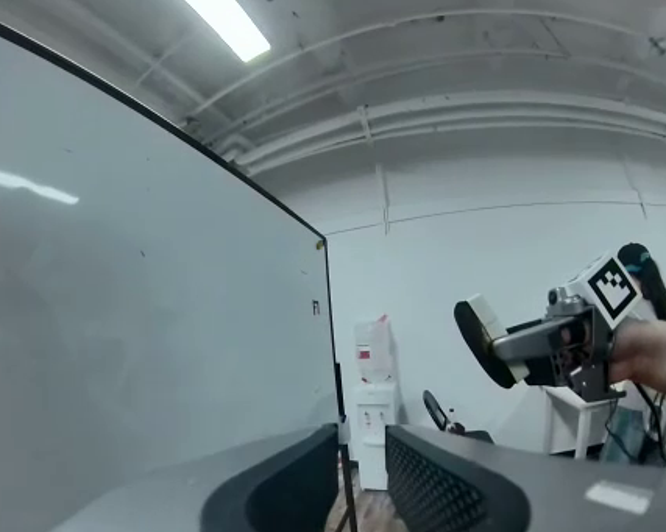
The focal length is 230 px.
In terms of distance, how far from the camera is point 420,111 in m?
1.637

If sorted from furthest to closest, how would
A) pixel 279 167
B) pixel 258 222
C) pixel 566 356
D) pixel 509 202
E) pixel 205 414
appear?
1. pixel 279 167
2. pixel 509 202
3. pixel 258 222
4. pixel 205 414
5. pixel 566 356

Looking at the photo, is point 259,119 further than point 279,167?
No

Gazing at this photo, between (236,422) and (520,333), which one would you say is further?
(236,422)

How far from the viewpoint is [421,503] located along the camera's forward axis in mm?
58

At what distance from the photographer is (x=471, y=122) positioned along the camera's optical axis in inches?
62.26

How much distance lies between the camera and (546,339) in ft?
0.578

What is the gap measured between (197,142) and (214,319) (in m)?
0.382

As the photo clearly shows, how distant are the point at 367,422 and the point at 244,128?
280.5cm

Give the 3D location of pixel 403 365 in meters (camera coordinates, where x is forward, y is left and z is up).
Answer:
(1.694, -0.555, -0.783)

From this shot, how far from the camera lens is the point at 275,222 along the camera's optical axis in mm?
736

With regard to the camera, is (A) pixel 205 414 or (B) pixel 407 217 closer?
(A) pixel 205 414

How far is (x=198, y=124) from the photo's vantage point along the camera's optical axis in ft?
5.521

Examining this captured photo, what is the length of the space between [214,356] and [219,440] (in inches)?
6.67

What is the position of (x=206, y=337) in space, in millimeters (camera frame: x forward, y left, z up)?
(416, 247, -131)

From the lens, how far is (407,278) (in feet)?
6.108

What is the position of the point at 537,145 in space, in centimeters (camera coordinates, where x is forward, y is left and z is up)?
(172.4, -187.8, 124.4)

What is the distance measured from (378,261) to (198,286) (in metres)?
1.687

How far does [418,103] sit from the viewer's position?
150.7 centimetres

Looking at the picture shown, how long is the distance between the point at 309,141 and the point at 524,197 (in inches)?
74.13

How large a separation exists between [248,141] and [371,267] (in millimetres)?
1641

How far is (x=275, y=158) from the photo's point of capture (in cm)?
207.8

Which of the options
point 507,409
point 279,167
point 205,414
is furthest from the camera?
point 279,167
